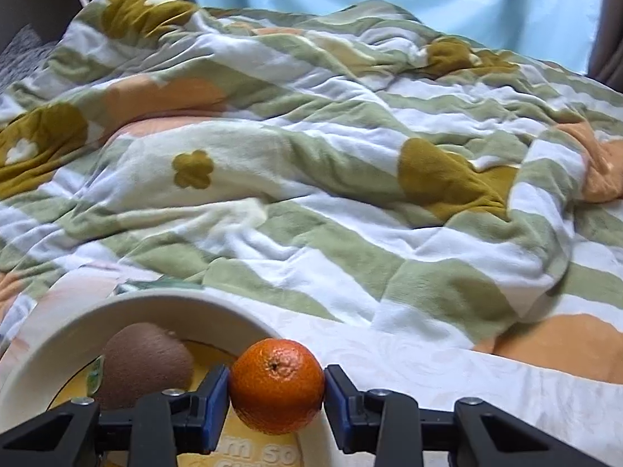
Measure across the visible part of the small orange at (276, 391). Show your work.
Real size ≈ 3.1 cm
Opposite edges: (276, 339), (276, 434)
Apparent size = 434 − 339 = 95 px
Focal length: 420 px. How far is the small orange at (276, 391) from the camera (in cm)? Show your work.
Distance = focal length × real size / apparent size = 420 × 3.1 / 95 = 13.7 cm
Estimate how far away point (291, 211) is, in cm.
55.9
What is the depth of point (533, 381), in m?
0.214
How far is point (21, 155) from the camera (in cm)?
70.6
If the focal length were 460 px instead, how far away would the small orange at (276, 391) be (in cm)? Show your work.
Distance = focal length × real size / apparent size = 460 × 3.1 / 95 = 15.0 cm
